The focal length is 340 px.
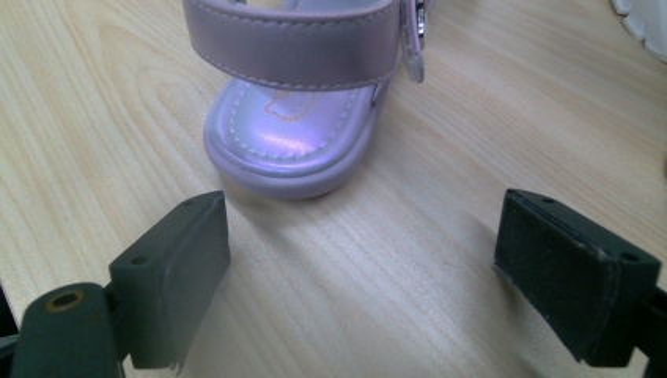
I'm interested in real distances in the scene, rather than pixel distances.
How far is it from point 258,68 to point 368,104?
0.048m

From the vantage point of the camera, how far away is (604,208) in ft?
0.359

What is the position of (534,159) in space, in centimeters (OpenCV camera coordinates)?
(7.0, -1.0, 11.9)

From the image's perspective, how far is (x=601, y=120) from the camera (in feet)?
0.416

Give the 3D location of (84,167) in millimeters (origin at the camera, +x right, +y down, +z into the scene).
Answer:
(-87, -7, 119)

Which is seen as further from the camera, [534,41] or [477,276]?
[534,41]

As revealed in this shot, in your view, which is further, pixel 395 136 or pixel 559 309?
pixel 395 136

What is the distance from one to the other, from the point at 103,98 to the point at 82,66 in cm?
2.3

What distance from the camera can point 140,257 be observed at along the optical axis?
6.0 cm

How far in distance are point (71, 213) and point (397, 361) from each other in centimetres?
11.1

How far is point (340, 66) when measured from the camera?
70 millimetres

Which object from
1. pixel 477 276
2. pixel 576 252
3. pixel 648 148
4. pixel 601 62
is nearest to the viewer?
pixel 576 252

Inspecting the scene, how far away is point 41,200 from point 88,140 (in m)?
0.026

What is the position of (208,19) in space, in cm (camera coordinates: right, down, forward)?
(-2.5, -3.4, 6.9)

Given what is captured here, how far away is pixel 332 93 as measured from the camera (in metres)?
0.112

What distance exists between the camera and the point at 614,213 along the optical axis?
0.356 feet

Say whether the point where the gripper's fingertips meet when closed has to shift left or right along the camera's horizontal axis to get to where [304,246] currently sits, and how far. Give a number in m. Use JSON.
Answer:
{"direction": "left", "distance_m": 0.018}

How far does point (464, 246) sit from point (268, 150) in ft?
0.217

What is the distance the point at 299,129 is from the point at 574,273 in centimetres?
7.7

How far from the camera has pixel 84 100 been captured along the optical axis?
0.134m

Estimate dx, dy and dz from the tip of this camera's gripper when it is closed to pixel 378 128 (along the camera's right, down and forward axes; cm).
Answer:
(0.8, -2.9, 1.4)

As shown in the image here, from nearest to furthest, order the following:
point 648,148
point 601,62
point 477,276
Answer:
1. point 477,276
2. point 648,148
3. point 601,62

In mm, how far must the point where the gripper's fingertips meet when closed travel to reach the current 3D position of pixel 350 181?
10

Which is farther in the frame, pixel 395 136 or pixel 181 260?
pixel 395 136

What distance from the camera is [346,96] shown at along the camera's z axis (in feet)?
0.365

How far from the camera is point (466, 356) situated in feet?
0.293

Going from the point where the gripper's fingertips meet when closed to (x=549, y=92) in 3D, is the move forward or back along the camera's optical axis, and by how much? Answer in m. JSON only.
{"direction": "forward", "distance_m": 0.022}
